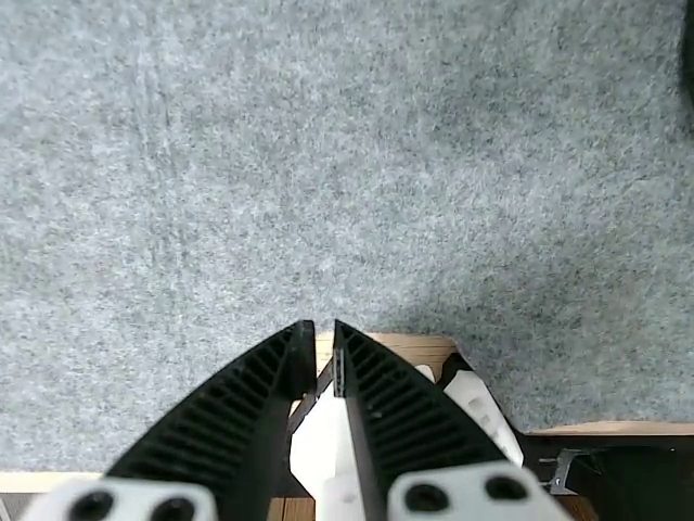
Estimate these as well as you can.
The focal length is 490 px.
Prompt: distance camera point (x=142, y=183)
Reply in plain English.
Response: The camera is separated from point (x=142, y=183) by 19.6 centimetres.

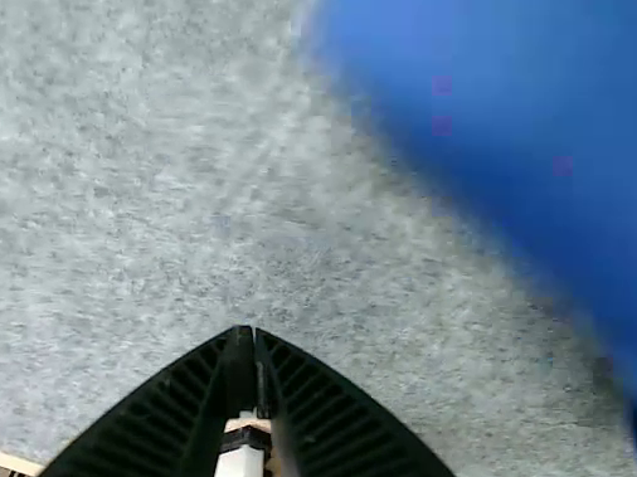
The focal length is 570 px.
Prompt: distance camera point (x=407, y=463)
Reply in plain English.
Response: The camera is separated from point (x=407, y=463) by 8.8 centimetres.

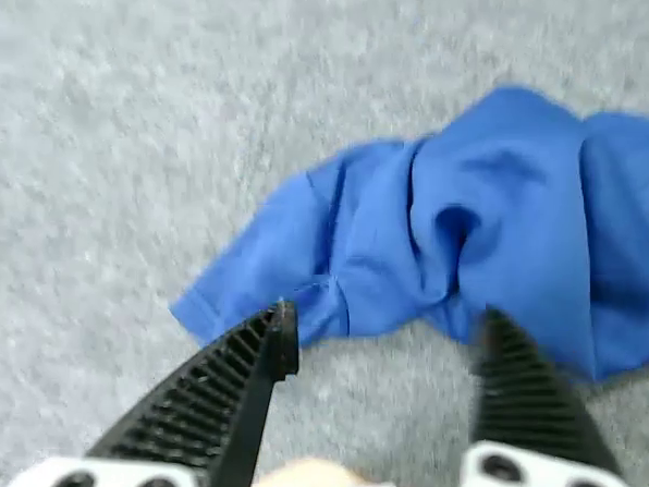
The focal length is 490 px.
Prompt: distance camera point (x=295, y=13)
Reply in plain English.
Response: The camera is separated from point (x=295, y=13) by 30.8 centimetres.

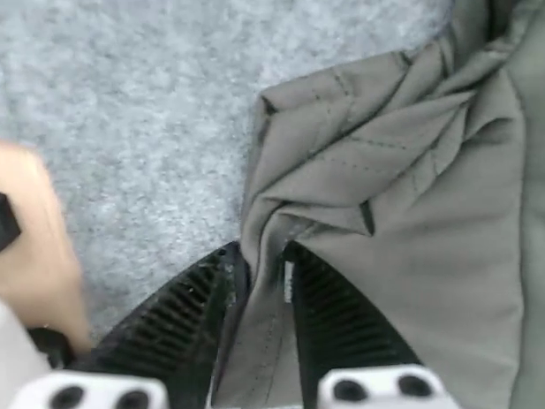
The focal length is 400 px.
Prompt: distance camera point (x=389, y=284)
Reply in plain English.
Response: The camera is separated from point (x=389, y=284) by 13.5 centimetres.

